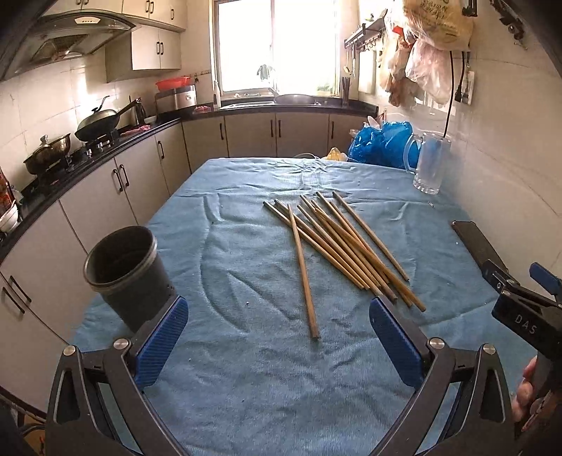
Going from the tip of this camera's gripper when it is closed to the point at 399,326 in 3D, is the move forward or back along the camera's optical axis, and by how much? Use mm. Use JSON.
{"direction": "back", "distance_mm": 53}

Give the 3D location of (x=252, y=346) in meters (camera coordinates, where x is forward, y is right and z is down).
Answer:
(0.194, -0.027, 0.111)

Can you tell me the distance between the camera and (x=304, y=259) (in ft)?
0.95

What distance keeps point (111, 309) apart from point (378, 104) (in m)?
1.65

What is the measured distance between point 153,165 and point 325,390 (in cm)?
140.0

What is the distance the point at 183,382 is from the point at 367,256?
0.27 meters

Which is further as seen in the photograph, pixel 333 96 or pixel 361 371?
pixel 333 96

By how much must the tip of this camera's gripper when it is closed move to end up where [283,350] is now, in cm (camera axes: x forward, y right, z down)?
(6.1, 0.5, 7.9)

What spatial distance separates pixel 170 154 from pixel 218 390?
60.15 inches

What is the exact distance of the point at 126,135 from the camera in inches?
39.89

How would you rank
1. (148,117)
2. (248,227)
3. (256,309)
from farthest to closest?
(148,117) → (248,227) → (256,309)

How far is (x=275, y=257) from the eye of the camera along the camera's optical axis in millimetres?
294

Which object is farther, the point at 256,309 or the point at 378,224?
the point at 378,224

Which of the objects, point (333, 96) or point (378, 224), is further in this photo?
point (333, 96)

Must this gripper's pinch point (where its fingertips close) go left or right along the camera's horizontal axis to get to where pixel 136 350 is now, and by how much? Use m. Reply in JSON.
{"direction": "left", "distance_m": 0.055}

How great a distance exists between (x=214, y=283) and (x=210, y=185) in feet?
0.95

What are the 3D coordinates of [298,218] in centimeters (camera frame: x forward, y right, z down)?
(35.3, 3.2, -2.6)

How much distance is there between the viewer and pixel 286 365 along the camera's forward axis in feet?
0.59

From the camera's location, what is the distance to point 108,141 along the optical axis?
0.89 meters

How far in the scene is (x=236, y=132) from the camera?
1411mm

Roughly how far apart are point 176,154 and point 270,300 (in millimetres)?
1521

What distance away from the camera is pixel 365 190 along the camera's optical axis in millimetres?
446

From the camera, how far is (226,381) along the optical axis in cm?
16.3

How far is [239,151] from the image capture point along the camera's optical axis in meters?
1.50

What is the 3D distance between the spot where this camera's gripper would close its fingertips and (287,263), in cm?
15.5

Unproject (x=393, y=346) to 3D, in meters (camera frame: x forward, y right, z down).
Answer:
(0.078, 0.052, 0.051)

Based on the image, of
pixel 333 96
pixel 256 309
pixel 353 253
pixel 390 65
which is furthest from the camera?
pixel 333 96
